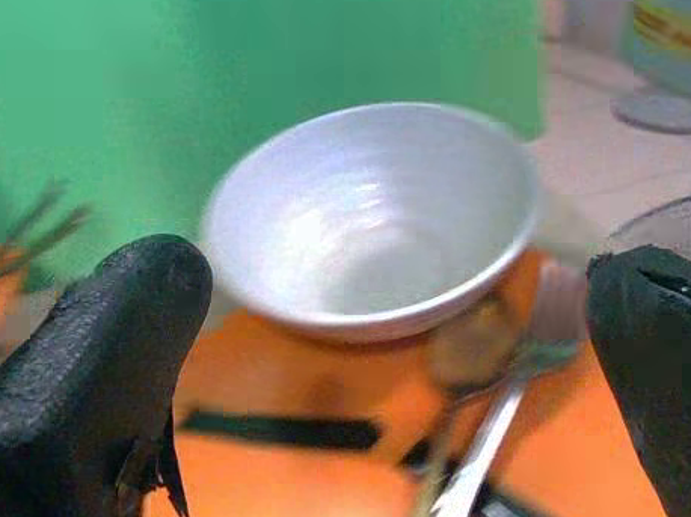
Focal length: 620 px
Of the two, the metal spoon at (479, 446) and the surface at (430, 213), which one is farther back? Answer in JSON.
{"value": "surface at (430, 213)"}
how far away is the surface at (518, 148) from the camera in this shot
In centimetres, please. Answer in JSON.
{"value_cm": 29.5}
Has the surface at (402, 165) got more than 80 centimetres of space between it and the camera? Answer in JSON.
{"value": false}
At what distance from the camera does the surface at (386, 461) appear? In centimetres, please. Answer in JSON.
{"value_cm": 24.5}
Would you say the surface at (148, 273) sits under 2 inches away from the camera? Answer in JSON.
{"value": false}
